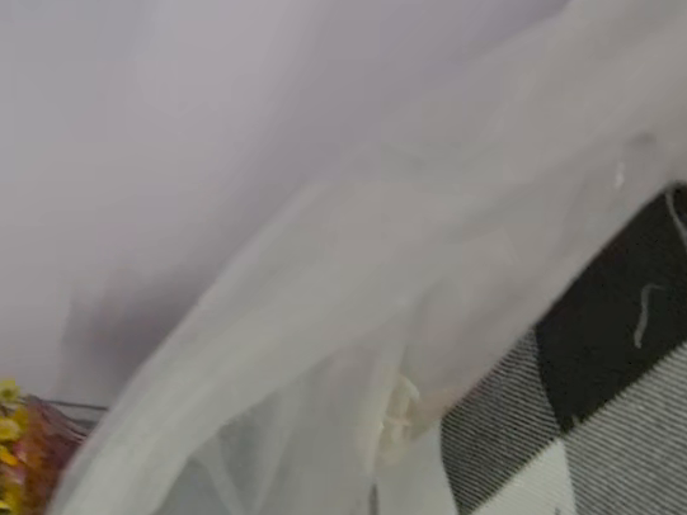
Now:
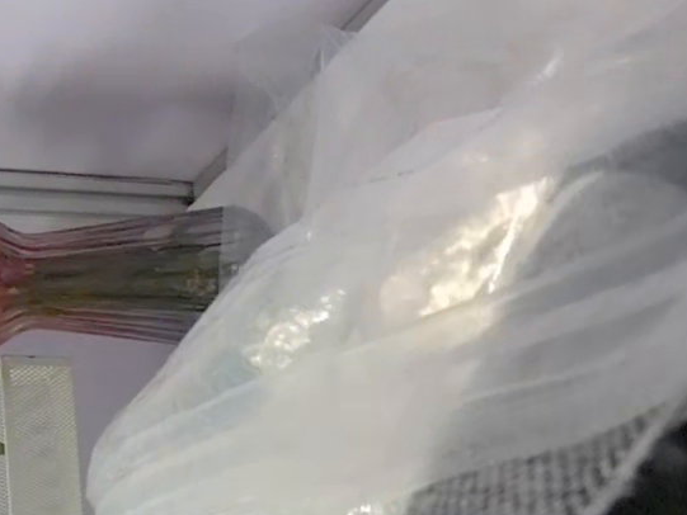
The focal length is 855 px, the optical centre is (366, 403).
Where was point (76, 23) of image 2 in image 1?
[149, 250]
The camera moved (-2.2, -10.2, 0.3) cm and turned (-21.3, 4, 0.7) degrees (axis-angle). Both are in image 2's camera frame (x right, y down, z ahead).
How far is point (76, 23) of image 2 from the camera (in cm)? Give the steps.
In image 1: (149, 250)
Lens distortion: small, but non-square pixels can throw off triangulation
Estimated depth ~ 53.4 cm
